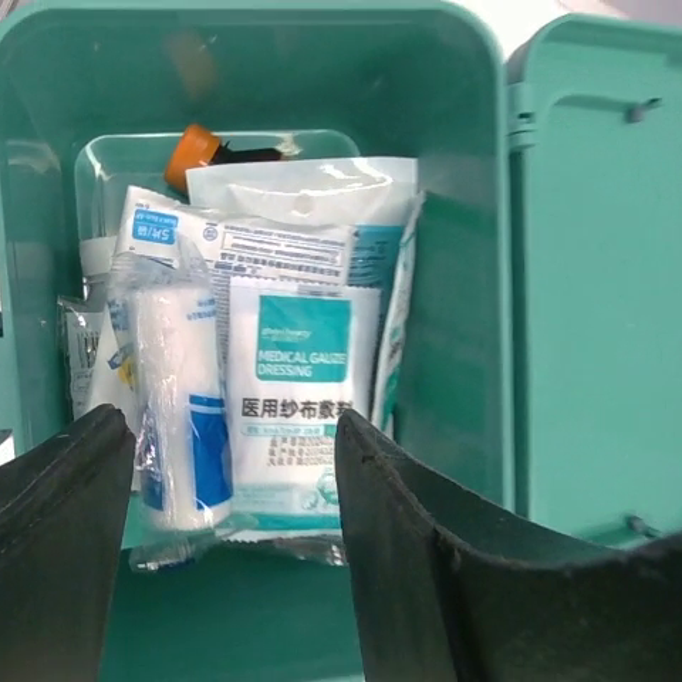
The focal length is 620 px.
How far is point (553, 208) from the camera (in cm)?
24.0
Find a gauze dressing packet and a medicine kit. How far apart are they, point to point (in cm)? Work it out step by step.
Gauze dressing packet: pixel (301, 326), depth ~ 23.3 cm
Medicine kit: pixel (594, 344), depth ~ 25.0 cm
Offset in the image plane ~ 12.1 cm
Depth offset = 25.0 - 23.3 = 1.7 cm
Distance = sqrt(offset in the image plane**2 + depth offset**2) = sqrt(12.1**2 + 1.7**2) = 12.2 cm
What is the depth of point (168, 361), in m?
0.201
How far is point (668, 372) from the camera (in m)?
0.261
